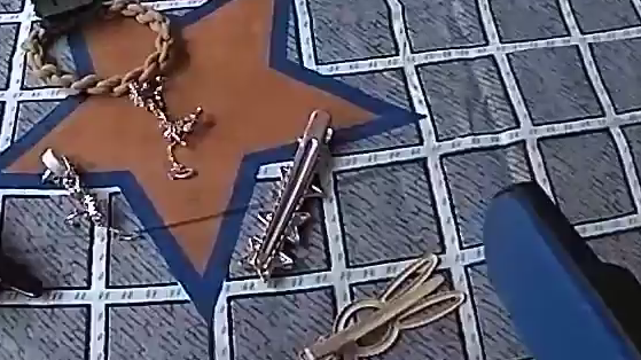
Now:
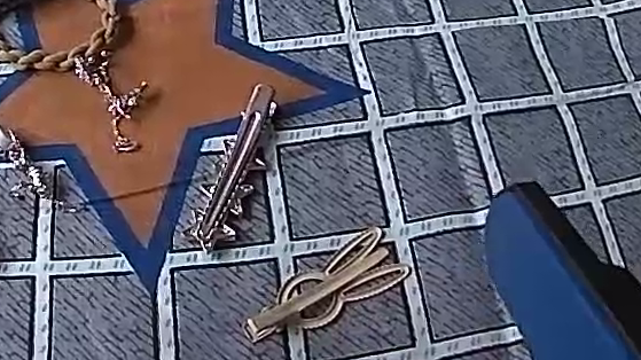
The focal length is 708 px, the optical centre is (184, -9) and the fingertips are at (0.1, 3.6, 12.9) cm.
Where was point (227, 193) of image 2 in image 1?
[284, 221]
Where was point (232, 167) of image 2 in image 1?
[289, 194]
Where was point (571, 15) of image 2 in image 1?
[623, 35]
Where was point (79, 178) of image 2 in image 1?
[134, 205]
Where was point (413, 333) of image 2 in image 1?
out of view
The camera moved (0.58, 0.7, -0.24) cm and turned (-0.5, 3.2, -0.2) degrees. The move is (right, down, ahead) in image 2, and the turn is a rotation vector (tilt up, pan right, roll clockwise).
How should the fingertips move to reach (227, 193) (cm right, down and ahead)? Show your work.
In image 1: (284, 221)
Lens distortion: too large to triangulate
Estimated depth ≈ 22.5 cm
Right of the camera ≈ 1.4 cm
Down from the camera ≈ 6.6 cm
From the fingertips = (right, down, depth) − fingertips = (1.4, 6.6, 22.5) − (0.1, 3.6, 12.9) = (1.3, 3.0, 9.6) cm
Would the fingertips close on that exact spot? no
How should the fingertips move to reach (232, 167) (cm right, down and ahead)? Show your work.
In image 1: (289, 194)
Lens distortion: too large to triangulate
Estimated depth ≈ 23.1 cm
Right of the camera ≈ 1.6 cm
Down from the camera ≈ 5.9 cm
From the fingertips = (right, down, depth) − fingertips = (1.6, 5.9, 23.1) − (0.1, 3.6, 12.9) = (1.5, 2.3, 10.2) cm
Would the fingertips close on that exact spot? no
